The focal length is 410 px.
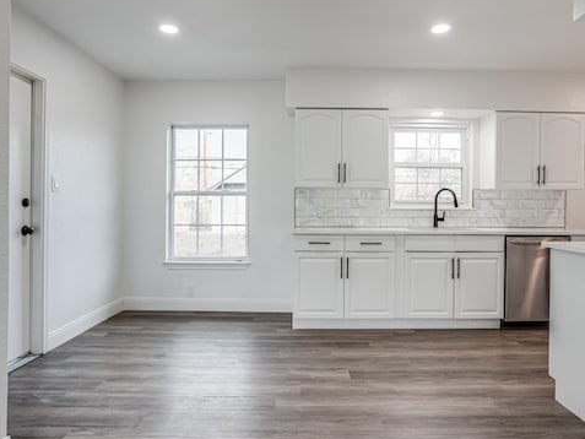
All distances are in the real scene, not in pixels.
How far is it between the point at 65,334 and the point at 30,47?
2.24 m

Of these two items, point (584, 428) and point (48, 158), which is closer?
point (584, 428)

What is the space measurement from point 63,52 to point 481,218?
4.24 meters

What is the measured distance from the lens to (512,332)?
366cm

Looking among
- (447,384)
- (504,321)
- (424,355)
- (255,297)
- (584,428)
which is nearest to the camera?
(584,428)

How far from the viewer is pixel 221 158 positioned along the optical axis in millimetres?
4492

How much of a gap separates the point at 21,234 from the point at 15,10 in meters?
1.57

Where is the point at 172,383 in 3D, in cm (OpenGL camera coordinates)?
(-76, -103, -265)

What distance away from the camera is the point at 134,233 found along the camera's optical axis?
14.7 feet

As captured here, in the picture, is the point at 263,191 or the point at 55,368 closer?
the point at 55,368

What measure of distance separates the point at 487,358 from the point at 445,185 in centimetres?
197

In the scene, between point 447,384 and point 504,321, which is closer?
point 447,384

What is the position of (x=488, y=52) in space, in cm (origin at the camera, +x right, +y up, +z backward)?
(167, 142, -334)

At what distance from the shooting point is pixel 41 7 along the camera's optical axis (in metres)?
2.80

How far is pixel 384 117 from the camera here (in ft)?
12.8

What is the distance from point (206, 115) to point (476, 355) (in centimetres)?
344

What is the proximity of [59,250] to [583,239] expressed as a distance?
462 centimetres

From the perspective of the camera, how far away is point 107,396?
97.6 inches

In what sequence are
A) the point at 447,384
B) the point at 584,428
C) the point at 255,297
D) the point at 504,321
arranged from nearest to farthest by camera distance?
the point at 584,428 → the point at 447,384 → the point at 504,321 → the point at 255,297

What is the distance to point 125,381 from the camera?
2.69 metres

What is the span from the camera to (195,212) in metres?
4.54

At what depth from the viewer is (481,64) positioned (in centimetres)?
364

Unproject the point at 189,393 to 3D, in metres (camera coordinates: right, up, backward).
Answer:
(-0.61, -1.04, -2.50)
